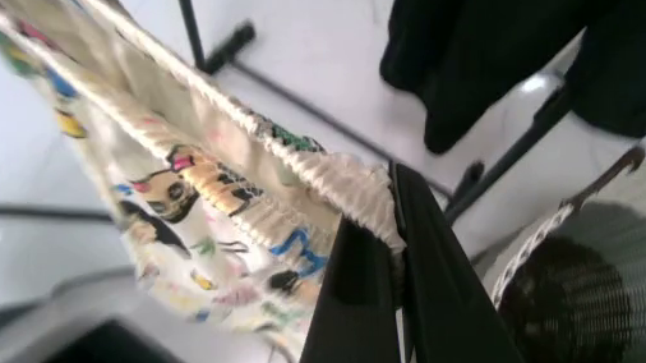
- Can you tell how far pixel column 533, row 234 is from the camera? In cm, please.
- approximately 50.1 cm
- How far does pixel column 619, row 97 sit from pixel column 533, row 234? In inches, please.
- approximately 10.6 in
